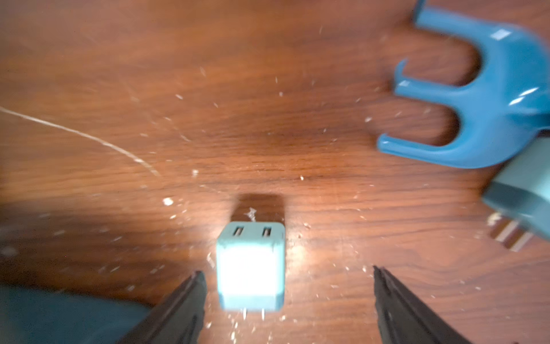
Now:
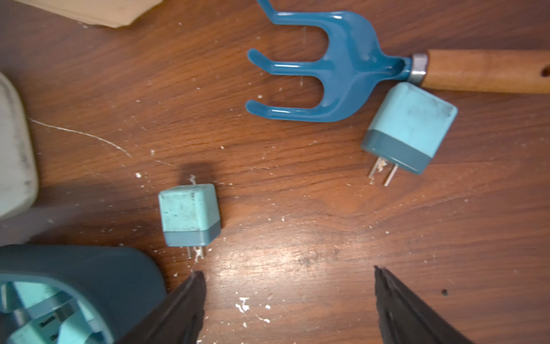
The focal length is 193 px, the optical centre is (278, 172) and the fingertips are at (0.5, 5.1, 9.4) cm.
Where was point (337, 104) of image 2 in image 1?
[474, 147]
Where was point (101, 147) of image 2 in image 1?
[107, 156]
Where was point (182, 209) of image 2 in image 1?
[254, 265]
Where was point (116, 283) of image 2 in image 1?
out of view
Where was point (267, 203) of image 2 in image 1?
[349, 251]
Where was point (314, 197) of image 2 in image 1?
[408, 247]
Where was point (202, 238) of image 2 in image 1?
[274, 302]
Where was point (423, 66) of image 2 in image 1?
out of view
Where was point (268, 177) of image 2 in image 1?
[356, 221]
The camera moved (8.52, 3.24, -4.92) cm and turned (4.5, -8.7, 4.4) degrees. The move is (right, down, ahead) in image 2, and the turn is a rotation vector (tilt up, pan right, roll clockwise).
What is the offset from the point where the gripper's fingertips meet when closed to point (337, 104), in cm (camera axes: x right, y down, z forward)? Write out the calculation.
Same point in image 1: (474, 147)
Lens distortion: small
Without the rotation = (474, 147) rotated by (-4.5, 8.7, -4.4) degrees = (539, 140)
Disparity in x = 539 - 337 = 202 px
Pixels from centre = 539 - 278 = 261 px
Depth = (focal length × move right - pixels from centre × move ahead) / disparity = (193 × 8.52 - 261 × (-4.92)) / 202 = (1644.36 - (-1284.12)) / 202 = 2928.48 / 202 = 14.5 cm
Right of the camera ≈ 4.4 cm
Down from the camera ≈ -4.8 cm
Offset = (right, down, depth) - fingertips = (4.4, -4.8, 14.5) - (0.5, 5.1, 9.4) = (3.9, -9.9, 5.1) cm
Would the fingertips close on that exact spot? no
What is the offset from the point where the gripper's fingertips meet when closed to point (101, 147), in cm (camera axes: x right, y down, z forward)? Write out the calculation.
Same point in image 1: (107, 156)
Lens distortion: small
Without the rotation = (107, 156) rotated by (-4.5, 8.7, -4.4) degrees = (153, 183)
Disparity in x = 153 - 101 = 52 px
Pixels from centre = 153 - 278 = -125 px
Depth = (focal length × move right - pixels from centre × move ahead) / disparity = (193 × 8.52 - (-125) × (-4.92)) / 52 = (1644.36 - 615) / 52 = 1029.36 / 52 = 19.8 cm
Right of the camera ≈ -18.4 cm
Down from the camera ≈ -2.4 cm
Offset = (right, down, depth) - fingertips = (-18.4, -2.4, 19.8) - (0.5, 5.1, 9.4) = (-18.9, -7.5, 10.4) cm
Would the fingertips close on that exact spot? no
